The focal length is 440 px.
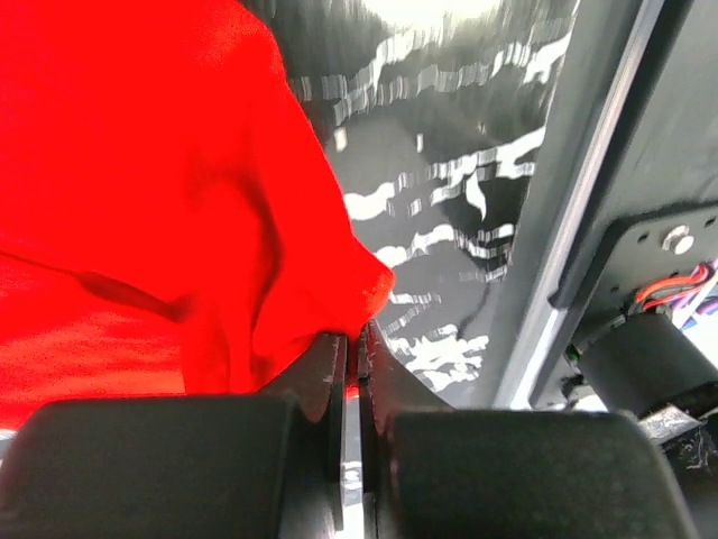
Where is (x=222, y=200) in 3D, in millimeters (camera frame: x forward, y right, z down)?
(146, -46, -24)

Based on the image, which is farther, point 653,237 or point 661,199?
point 653,237

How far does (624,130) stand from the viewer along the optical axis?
7.22 inches

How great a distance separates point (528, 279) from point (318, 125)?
0.500ft

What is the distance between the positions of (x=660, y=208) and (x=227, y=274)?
0.707 feet

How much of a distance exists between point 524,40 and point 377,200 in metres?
0.074

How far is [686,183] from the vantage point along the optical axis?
0.213m

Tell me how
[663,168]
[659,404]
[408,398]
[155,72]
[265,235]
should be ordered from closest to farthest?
[408,398], [155,72], [265,235], [663,168], [659,404]

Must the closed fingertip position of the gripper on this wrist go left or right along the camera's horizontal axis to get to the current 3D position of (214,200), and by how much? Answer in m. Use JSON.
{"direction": "left", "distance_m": 0.047}

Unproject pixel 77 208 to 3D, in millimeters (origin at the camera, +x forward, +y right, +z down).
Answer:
(143, -93, -22)

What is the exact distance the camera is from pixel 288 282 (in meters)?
0.143

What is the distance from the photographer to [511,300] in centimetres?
25.1

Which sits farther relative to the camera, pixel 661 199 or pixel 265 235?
pixel 661 199

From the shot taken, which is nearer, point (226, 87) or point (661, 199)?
point (226, 87)

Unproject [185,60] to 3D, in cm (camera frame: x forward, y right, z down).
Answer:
(12.0, -4.9, -5.9)

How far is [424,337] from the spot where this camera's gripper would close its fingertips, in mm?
112

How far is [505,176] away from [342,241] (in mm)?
90

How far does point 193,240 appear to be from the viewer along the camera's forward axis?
0.154 metres

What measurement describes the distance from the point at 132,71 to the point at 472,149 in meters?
0.118

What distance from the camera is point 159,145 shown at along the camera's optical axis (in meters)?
0.136

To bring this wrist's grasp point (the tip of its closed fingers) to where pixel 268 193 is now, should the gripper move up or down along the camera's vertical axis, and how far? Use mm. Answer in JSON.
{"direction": "up", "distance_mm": 44}

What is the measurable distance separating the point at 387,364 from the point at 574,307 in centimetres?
21.0

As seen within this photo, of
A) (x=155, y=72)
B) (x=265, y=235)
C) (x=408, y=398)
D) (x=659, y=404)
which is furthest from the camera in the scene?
(x=659, y=404)

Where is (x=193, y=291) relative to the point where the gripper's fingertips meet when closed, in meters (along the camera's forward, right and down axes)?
(0.013, -0.060, -0.013)

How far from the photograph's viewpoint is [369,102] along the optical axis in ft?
0.477

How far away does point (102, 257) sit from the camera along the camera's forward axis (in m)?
0.154

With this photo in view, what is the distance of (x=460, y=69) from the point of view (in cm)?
14.5
